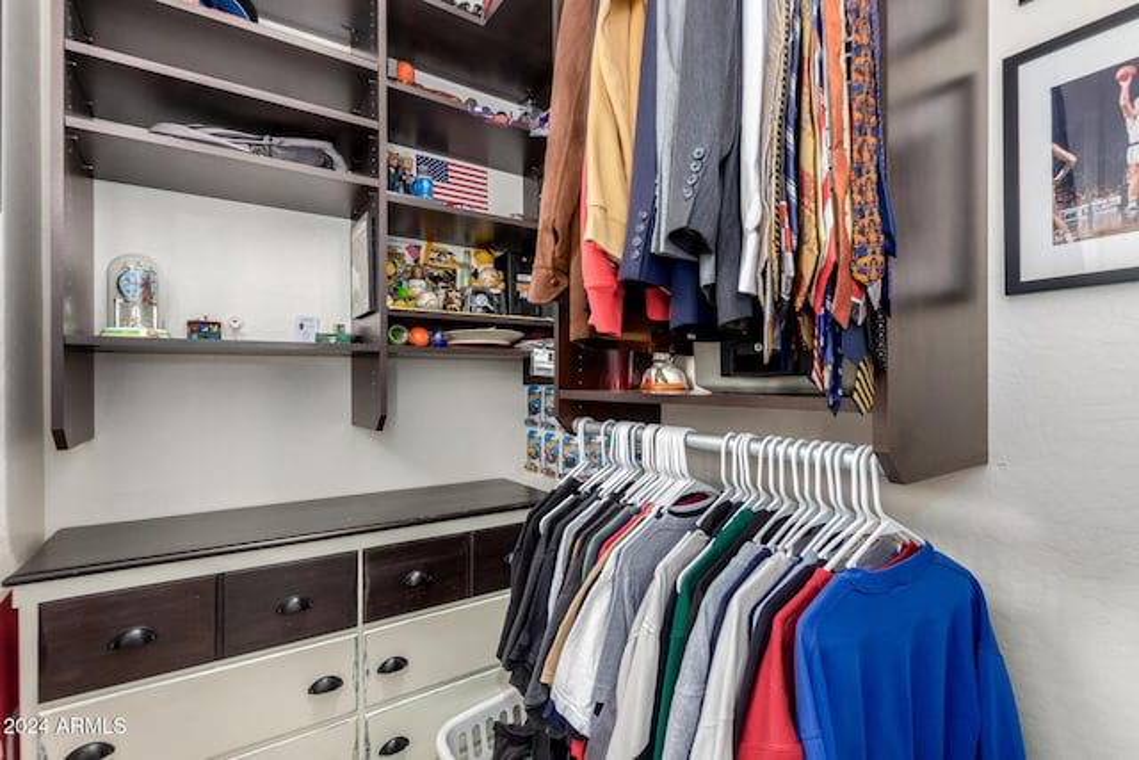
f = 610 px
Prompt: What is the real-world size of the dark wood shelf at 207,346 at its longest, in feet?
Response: Around 3 ft

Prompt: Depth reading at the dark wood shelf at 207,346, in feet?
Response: Around 6 ft

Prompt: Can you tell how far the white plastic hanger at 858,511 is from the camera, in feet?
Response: Around 4 ft

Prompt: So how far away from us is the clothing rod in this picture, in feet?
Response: Around 4 ft

